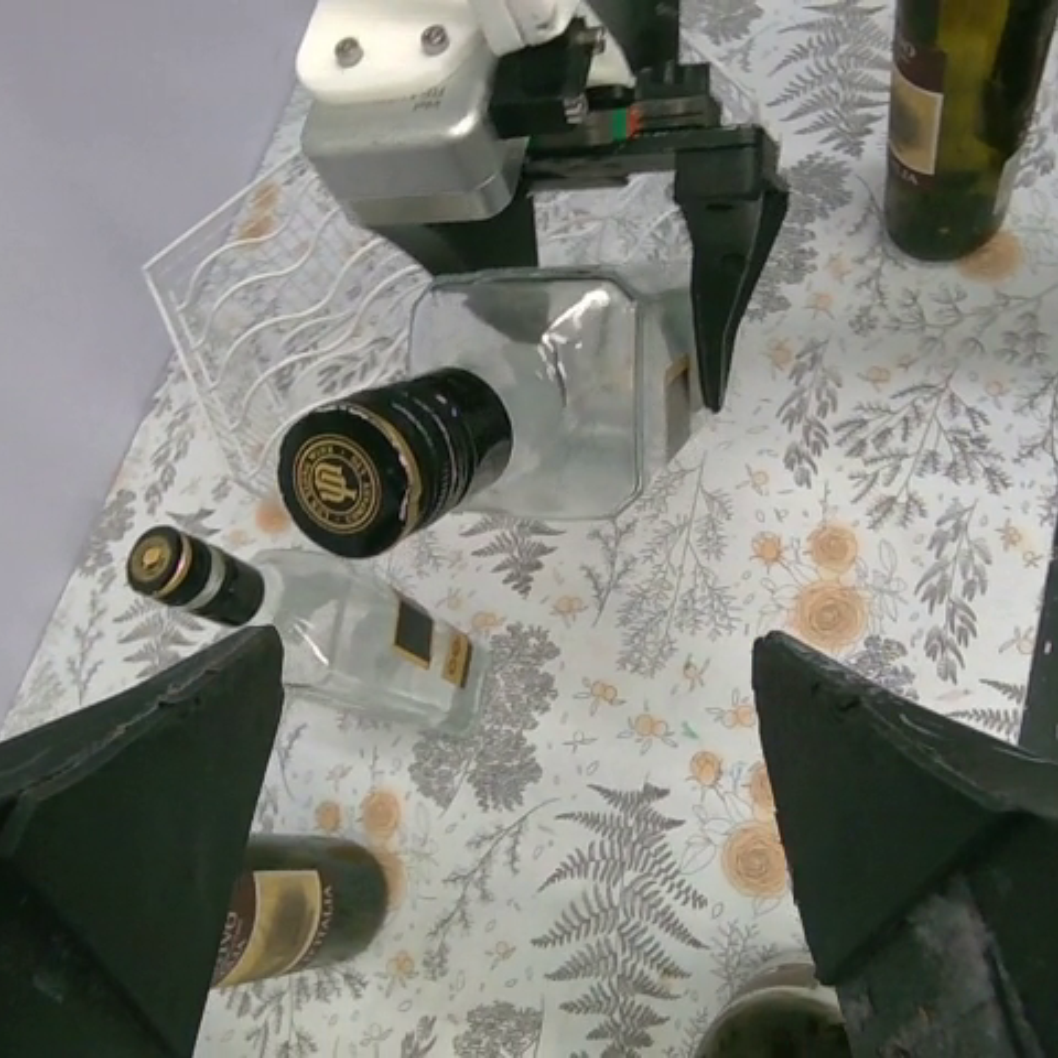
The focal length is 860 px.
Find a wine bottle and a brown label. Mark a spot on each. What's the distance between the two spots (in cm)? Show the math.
Wine bottle: pixel (311, 893), depth ≈ 45.5 cm
Brown label: pixel (920, 67), depth ≈ 43.4 cm
Offset across the image ≈ 53.3 cm
Depth offset = 45.5 - 43.4 = 2.1 cm
Total distance = sqrt(offset across the image^2 + depth offset^2) = sqrt(53.3^2 + 2.1^2) = 53.3 cm
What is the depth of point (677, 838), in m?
0.496
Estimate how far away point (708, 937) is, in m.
0.473
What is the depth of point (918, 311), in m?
0.555
